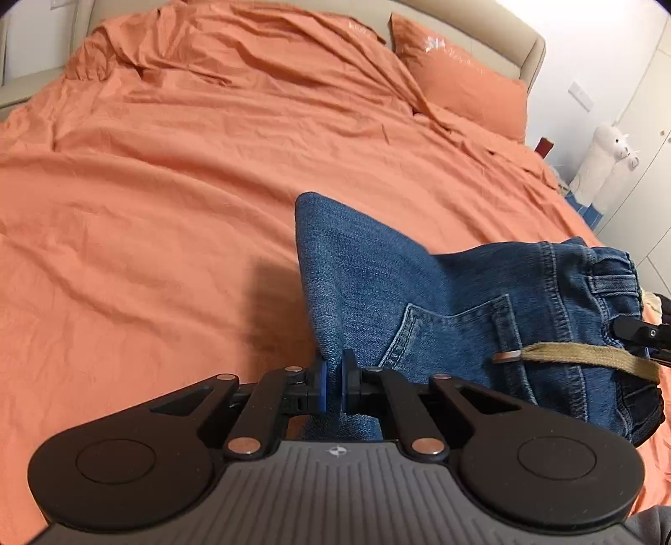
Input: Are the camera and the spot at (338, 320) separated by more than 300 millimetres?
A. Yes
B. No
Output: B.
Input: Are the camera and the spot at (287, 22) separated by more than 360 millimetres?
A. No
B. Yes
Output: B.
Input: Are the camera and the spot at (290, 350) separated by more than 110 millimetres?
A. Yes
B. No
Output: A.
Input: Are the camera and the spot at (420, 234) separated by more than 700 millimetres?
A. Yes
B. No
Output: B.
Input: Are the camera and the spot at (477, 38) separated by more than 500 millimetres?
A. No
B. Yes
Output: B.
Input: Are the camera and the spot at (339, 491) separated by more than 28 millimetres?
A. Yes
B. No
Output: A.
